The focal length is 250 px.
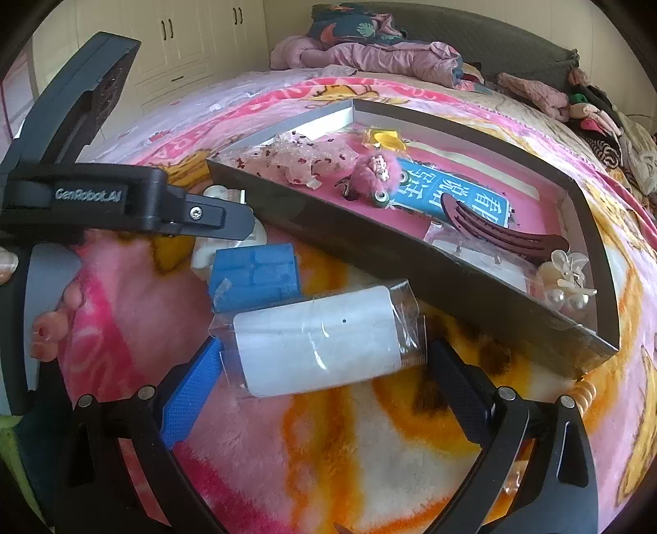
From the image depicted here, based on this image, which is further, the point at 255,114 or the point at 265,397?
the point at 255,114

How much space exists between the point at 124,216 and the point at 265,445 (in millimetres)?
109

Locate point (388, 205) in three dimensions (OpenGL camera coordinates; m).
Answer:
(0.045, 0.047, -0.176)

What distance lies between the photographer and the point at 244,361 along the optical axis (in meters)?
0.101

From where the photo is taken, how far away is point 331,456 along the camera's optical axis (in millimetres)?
87

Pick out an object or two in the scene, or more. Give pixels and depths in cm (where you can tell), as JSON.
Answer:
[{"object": "clear-wrapped white packet", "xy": [320, 349]}, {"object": "blue box", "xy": [254, 275], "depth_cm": 11.2}]

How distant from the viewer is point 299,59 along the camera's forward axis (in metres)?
1.093

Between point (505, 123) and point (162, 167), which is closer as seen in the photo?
point (162, 167)

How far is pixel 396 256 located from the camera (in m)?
0.116

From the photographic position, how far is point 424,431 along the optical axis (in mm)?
90

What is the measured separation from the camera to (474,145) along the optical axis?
230mm

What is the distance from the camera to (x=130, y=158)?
13.56 inches

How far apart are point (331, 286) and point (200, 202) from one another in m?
0.079

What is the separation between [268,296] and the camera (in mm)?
110

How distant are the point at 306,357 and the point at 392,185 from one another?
128 mm

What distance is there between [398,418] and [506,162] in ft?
0.924

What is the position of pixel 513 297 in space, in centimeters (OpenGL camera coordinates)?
(7.9, -1.2, -8.5)

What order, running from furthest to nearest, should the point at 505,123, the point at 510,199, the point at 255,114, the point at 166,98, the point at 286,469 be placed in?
the point at 166,98, the point at 505,123, the point at 255,114, the point at 510,199, the point at 286,469
